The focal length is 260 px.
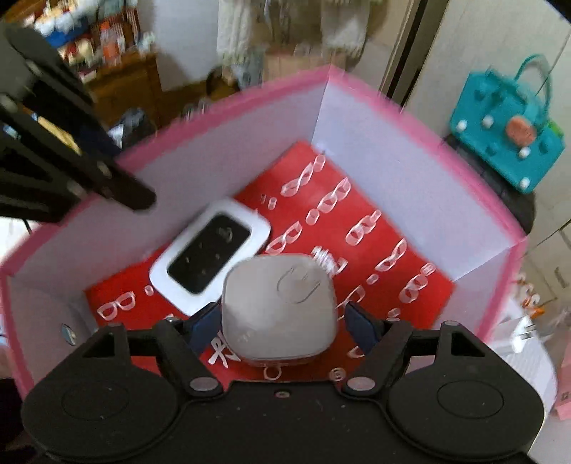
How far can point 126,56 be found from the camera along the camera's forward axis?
0.686m

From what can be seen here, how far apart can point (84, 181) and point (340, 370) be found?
19.6 cm

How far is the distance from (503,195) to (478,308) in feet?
2.028

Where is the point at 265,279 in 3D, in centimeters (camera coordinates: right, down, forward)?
(-1.1, 2.2, 17.7)

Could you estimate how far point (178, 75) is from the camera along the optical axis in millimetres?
1190

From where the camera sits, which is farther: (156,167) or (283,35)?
(283,35)

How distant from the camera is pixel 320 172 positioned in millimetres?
248

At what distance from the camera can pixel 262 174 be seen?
0.244 m

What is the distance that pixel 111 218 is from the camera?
149 millimetres

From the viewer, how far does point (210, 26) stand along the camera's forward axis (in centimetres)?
101.4

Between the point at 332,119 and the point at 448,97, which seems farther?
the point at 448,97

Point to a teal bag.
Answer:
(506, 125)

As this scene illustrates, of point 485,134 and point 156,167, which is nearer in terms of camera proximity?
point 156,167

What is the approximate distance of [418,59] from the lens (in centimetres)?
79.5

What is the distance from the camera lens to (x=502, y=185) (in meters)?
0.519

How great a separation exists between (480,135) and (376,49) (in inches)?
24.57

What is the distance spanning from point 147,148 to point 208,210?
9.3cm

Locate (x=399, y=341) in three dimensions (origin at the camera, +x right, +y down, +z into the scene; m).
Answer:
(0.038, 0.030, 0.075)
